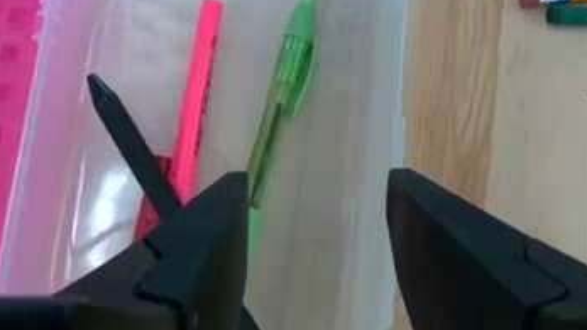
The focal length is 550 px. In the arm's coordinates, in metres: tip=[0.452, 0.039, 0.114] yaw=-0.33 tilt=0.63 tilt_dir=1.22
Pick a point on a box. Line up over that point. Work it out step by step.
Box: at (232, 114)
Where the gripper would land: (295, 227)
Gap right in the image ≈ -0.025 m
Gap up in the image ≈ 0.045 m
Image right, in the arm's axes = (cos(yaw), sin(yaw)) = (cos(-0.33), sin(-0.33)) = (0.946, -0.324)
Image up, in the arm's axes = (-sin(yaw), cos(yaw)) = (0.324, 0.946)
Move = gap right × image right + gap up × image up = -0.025 × (0.946, -0.324) + 0.045 × (0.324, 0.946) = (-0.009, 0.051) m
New position = tip + move = (0.452, 0.039) + (-0.009, 0.051) = (0.443, 0.090) m
Distance to move = √((-0.009)² + 0.051²) = 0.052 m
Already lined up (within 0.02 m)? 0.052 ≥ 0.02, so no
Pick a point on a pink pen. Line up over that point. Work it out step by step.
Pink pen: at (195, 88)
Where the gripper would land: (295, 227)
Gap right in the image ≈ -0.040 m
Gap up in the image ≈ 0.054 m
Image right, in the arm's axes = (cos(yaw), sin(yaw)) = (cos(-0.33), sin(-0.33)) = (0.946, -0.324)
Image up, in the arm's axes = (-sin(yaw), cos(yaw)) = (0.324, 0.946)
Move = gap right × image right + gap up × image up = -0.040 × (0.946, -0.324) + 0.054 × (0.324, 0.946) = (-0.020, 0.064) m
New position = tip + move = (0.452, 0.039) + (-0.020, 0.064) = (0.432, 0.103) m
Distance to move = √((-0.020)² + 0.064²) = 0.067 m
Already lined up (within 0.02 m)? 0.067 ≥ 0.02, so no
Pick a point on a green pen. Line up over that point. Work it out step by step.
Green pen: at (281, 105)
Where the gripper would land: (295, 227)
Gap right in the image ≈ -0.006 m
Gap up in the image ≈ 0.048 m
Image right, in the arm's axes = (cos(yaw), sin(yaw)) = (cos(-0.33), sin(-0.33)) = (0.946, -0.324)
Image up, in the arm's axes = (-sin(yaw), cos(yaw)) = (0.324, 0.946)
Move = gap right × image right + gap up × image up = -0.006 × (0.946, -0.324) + 0.048 × (0.324, 0.946) = (0.010, 0.047) m
New position = tip + move = (0.452, 0.039) + (0.010, 0.047) = (0.462, 0.086) m
Distance to move = √(0.010² + 0.047²) = 0.048 m
Already lined up (within 0.02 m)? 0.048 ≥ 0.02, so no
